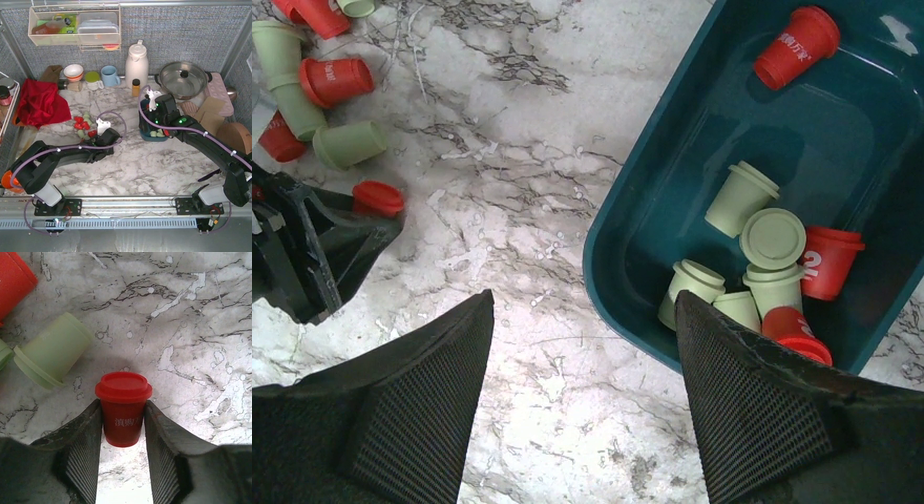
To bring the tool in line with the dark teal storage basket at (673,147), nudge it right.
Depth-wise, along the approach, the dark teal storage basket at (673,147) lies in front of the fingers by 158 millimetres.
